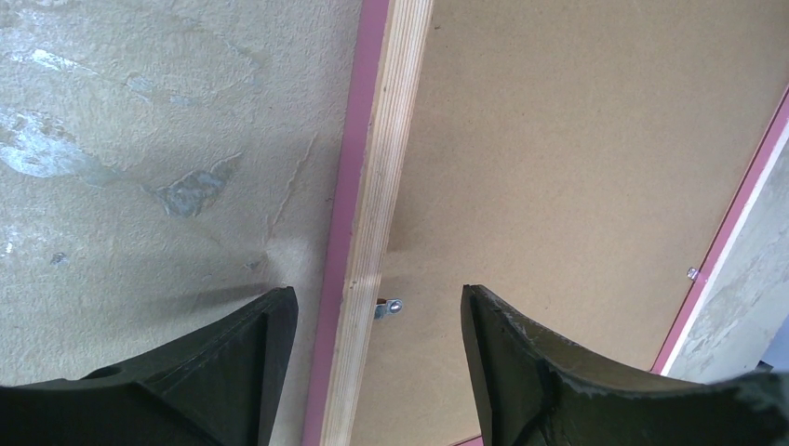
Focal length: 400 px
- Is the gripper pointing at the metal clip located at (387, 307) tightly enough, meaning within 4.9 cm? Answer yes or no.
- yes
